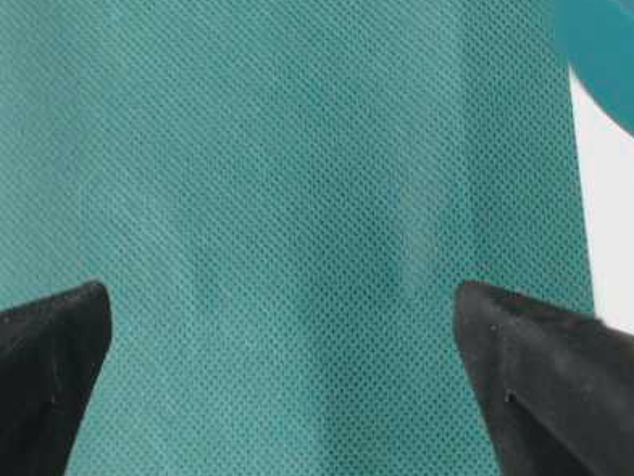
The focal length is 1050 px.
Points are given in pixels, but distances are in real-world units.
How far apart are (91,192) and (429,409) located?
84 mm

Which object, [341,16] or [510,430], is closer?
[510,430]

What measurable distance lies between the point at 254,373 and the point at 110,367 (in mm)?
30

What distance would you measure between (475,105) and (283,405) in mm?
74

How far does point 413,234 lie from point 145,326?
0.059 meters

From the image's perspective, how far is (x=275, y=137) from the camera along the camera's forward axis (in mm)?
223

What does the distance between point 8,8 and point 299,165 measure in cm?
7.3

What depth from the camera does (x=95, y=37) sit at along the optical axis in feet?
0.746

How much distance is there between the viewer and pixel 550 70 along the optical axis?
224mm

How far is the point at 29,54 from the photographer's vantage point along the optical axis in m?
0.227

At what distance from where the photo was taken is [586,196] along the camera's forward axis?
218 mm

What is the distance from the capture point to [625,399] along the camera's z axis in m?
0.100

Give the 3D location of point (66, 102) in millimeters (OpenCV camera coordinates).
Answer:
(-54, -29, 225)

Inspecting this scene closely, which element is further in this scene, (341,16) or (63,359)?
(341,16)

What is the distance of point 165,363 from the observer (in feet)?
0.701

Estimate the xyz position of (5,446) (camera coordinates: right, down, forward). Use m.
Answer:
(-0.038, 0.026, 0.127)

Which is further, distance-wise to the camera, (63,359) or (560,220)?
(560,220)

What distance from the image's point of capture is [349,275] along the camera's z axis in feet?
0.711

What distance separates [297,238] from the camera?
0.218m

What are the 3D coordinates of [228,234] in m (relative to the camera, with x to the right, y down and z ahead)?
(-0.019, -0.001, 0.219)

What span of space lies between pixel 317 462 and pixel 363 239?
0.047 m
